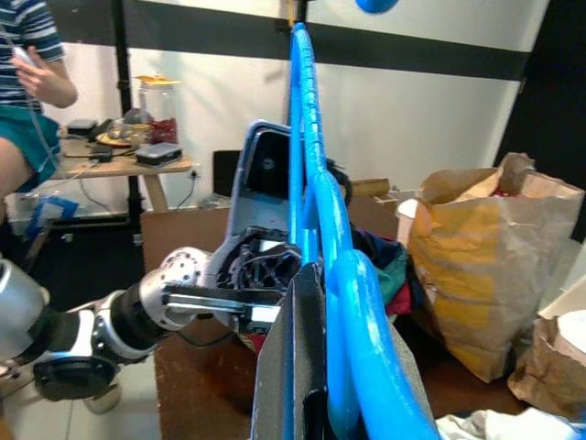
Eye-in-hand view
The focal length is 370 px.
Q: Locate a brown paper bag and estimate the distance from the camera (millimeters). (Use 'n/a' if it's out of view.)
A: (476, 266), 452 mm
Q: Distance of the point at (548, 186) from camera < 700 mm? Yes or no?
A: Yes.
Q: is the point at (47, 47) behind the point at (424, 281) depth-wise
Yes or no?
A: Yes.
